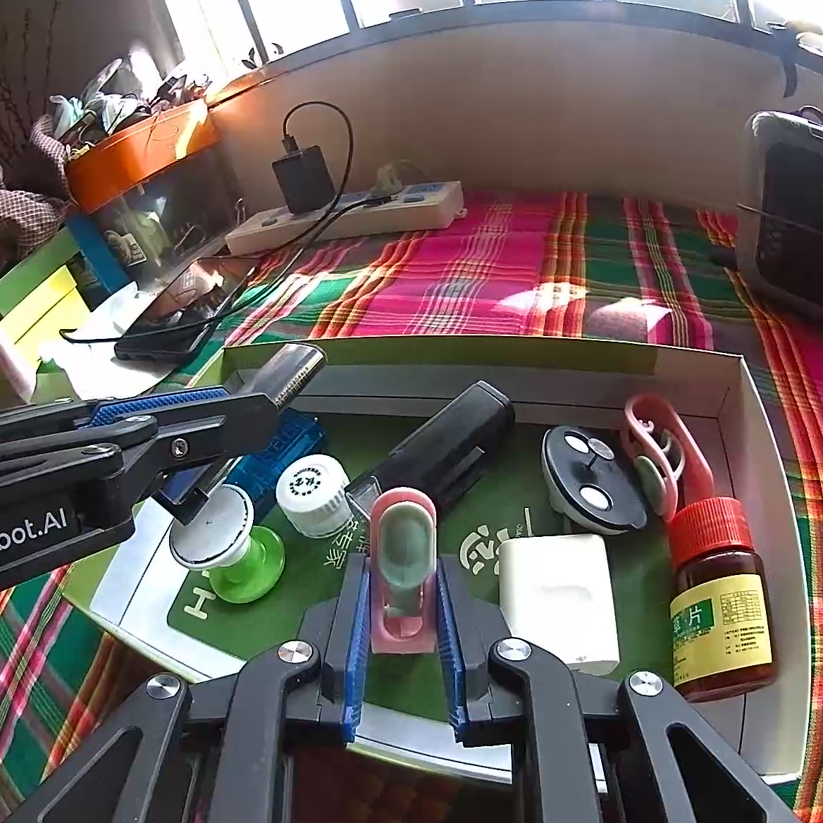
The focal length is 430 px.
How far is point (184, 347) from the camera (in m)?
0.280
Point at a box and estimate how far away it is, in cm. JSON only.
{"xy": [559, 381], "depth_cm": 16.5}
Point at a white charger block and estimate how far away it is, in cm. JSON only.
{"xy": [554, 582], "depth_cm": 11.0}
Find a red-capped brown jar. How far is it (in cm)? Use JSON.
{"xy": [719, 610], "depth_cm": 8.3}
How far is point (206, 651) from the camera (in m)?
0.139
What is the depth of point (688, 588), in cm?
9.6
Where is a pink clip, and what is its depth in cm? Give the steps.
Location: (394, 633)
Endpoints: (402, 487), (403, 653)
Size in pixels = sqrt((403 - 402)^2 + (653 - 487)^2) = 166 px
Real size: about 4.4 cm
Distance = focal length * real size / size in pixels = 430 * 4.4 / 166 = 11.4 cm
